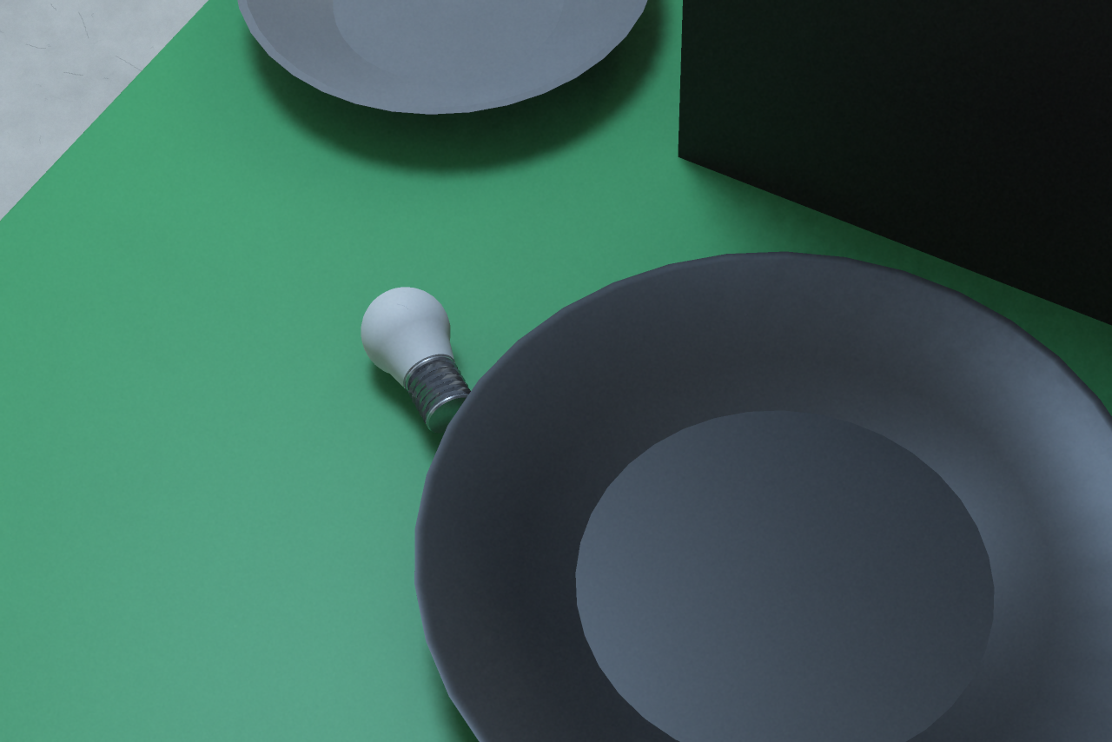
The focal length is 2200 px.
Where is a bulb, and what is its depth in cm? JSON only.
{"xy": [416, 352], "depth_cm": 65.2}
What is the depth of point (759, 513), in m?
0.637
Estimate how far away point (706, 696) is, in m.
0.602
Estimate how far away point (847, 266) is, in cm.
66.4
